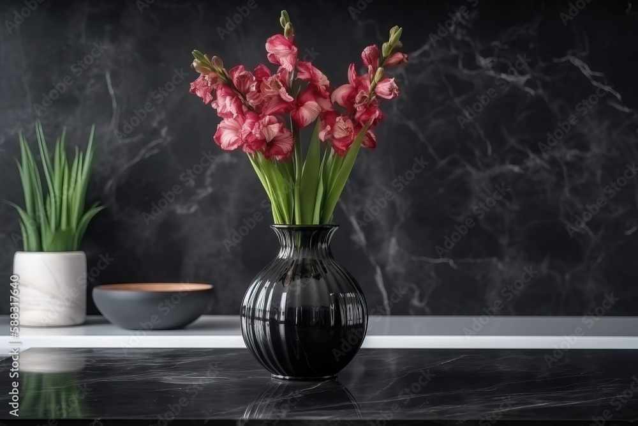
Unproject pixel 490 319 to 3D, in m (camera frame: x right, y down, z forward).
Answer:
(0.45, 0.28, 1.66)

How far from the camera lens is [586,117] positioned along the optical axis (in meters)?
1.70

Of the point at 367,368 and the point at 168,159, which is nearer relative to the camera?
the point at 367,368

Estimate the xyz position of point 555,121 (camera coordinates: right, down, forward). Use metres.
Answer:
(0.63, -0.24, 1.70)

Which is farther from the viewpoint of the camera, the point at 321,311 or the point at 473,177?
the point at 473,177

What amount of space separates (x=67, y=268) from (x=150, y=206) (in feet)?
0.95

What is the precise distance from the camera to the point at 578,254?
1692mm

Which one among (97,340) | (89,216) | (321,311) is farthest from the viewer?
(89,216)

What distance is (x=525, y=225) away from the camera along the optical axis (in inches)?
66.8

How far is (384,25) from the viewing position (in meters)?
1.69

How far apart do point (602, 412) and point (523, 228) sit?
1.05 m

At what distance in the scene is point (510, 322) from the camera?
1.62 metres

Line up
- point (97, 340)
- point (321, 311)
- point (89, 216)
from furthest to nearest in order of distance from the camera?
1. point (89, 216)
2. point (97, 340)
3. point (321, 311)

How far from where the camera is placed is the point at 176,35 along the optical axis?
171 cm

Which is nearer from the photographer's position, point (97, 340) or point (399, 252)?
point (97, 340)

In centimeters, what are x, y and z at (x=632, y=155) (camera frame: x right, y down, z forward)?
(83, -15, 170)

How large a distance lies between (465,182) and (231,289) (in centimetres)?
69

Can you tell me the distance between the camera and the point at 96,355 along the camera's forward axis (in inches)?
41.6

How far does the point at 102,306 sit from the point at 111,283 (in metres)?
0.24

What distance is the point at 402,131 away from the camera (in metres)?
1.70

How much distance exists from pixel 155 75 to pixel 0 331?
745mm

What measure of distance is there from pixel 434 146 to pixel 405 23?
336 millimetres

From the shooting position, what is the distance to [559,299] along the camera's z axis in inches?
66.6
